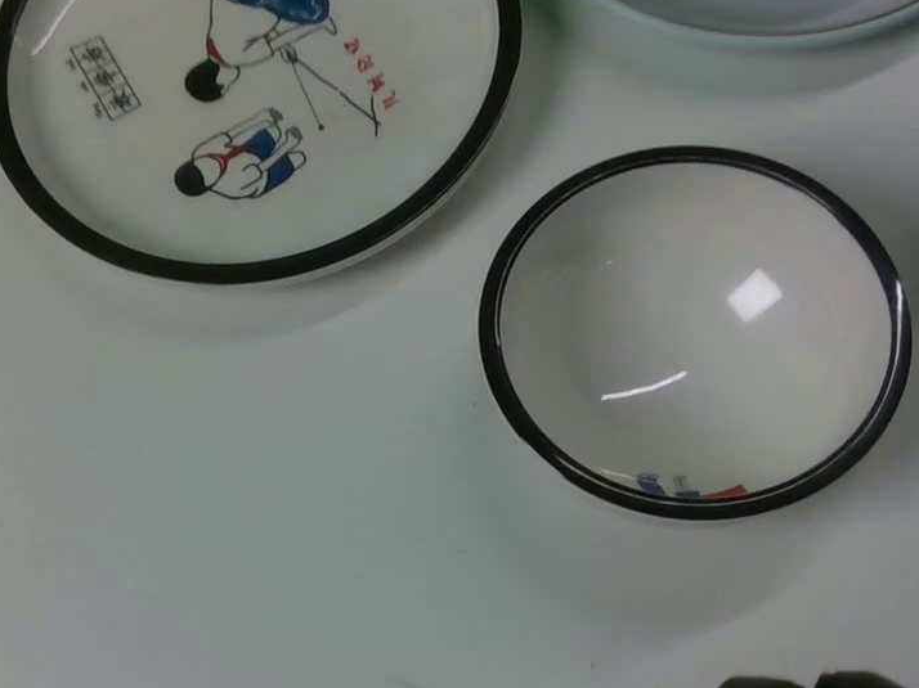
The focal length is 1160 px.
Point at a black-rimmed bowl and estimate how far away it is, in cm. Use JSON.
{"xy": [693, 331], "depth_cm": 36.2}
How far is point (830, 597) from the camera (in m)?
0.344
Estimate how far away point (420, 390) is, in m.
0.384
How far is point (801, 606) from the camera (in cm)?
34.4
